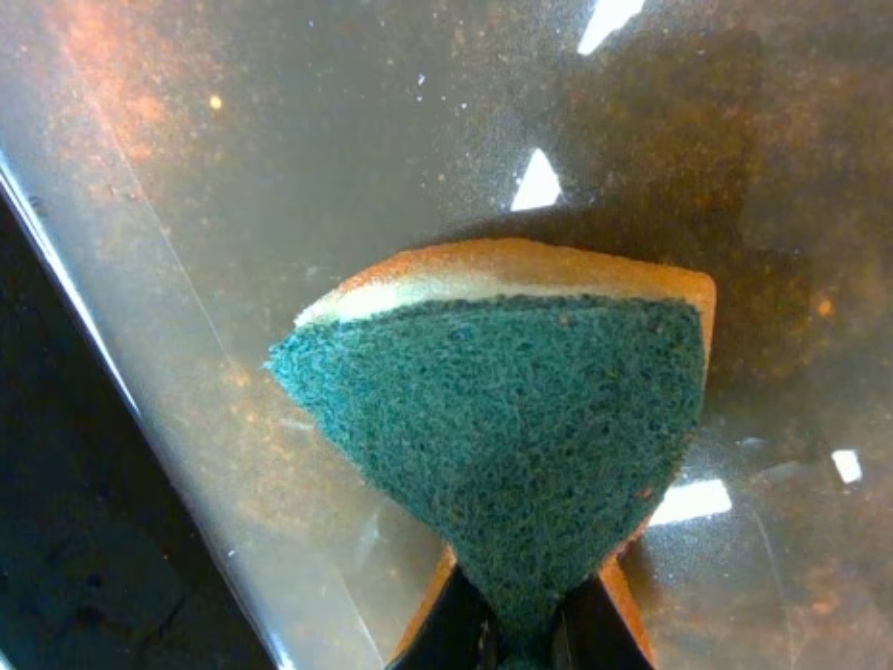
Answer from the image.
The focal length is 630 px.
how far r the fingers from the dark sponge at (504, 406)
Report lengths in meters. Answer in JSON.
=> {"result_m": 0.04}
